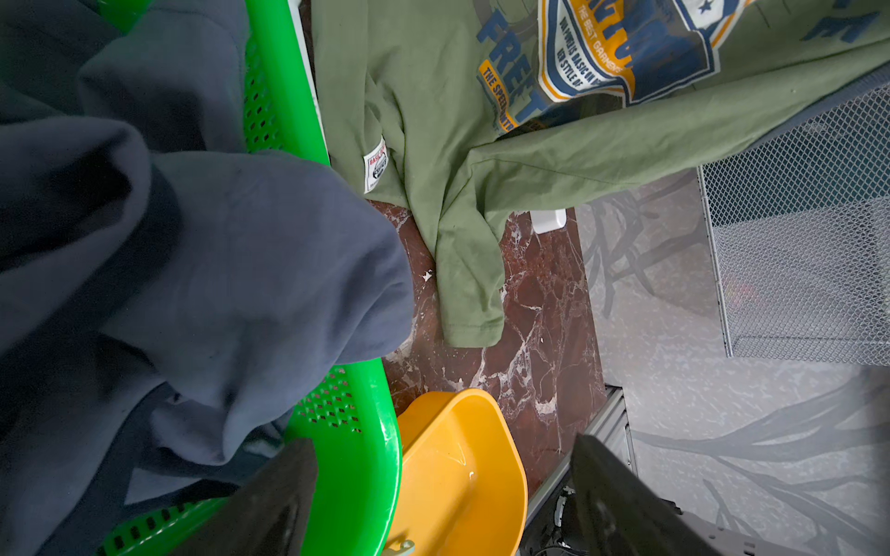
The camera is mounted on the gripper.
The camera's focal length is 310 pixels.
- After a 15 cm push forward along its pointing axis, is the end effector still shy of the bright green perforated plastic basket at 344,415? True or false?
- False
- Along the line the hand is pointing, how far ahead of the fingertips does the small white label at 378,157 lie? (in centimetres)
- 22.7 cm
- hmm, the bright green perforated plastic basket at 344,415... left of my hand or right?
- Left
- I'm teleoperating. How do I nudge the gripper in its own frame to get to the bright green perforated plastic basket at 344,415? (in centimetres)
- Left: 6.1 cm, down: 7.0 cm and forward: 7.3 cm
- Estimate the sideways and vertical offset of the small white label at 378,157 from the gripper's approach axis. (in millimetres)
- Left: 57 mm and up: 52 mm
